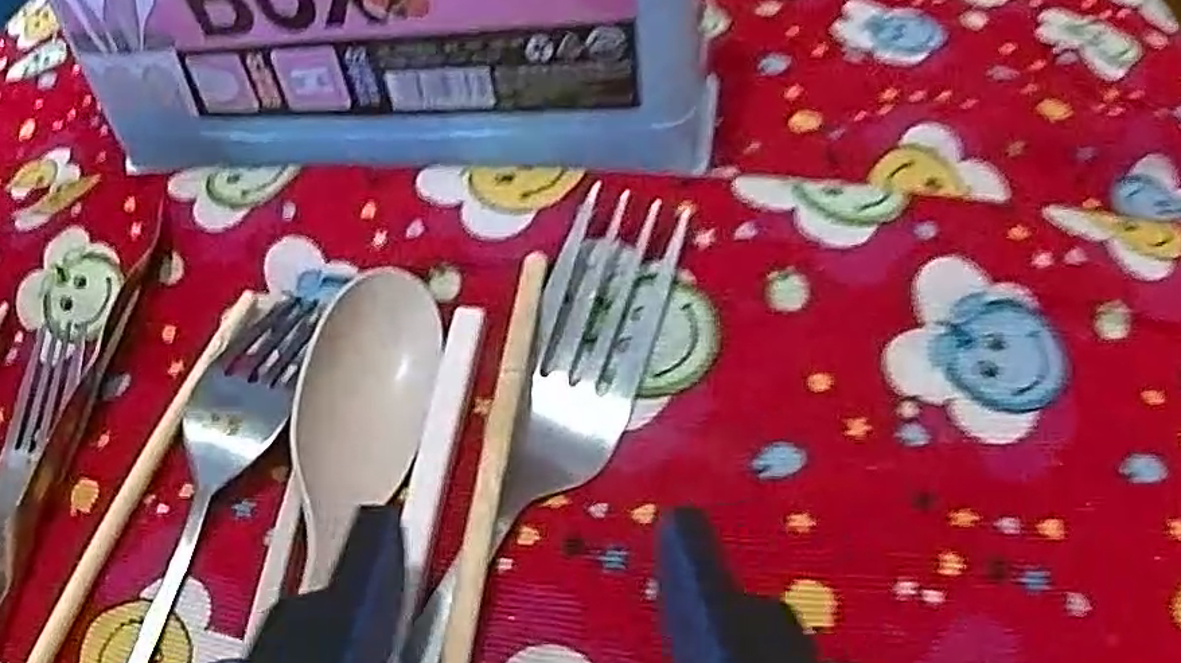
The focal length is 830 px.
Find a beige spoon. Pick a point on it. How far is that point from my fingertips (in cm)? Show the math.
Where the fingertips would meet: pixel (531, 549), depth ≈ 12.9 cm
Beige spoon: pixel (361, 404), depth ≈ 16.3 cm
Forward = object depth - fingertip depth = 16.3 - 12.9 = 3.4 cm
Right of the fingertips ≈ -3.4 cm
Down from the fingertips ≈ -2.0 cm
Total distance = √(forward² + right² + down²) = √(3.4² + (-3.4)² + (-2.0)²) = 5.2 cm
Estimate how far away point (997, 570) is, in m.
0.12
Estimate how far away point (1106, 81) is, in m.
0.21
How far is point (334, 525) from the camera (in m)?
0.14
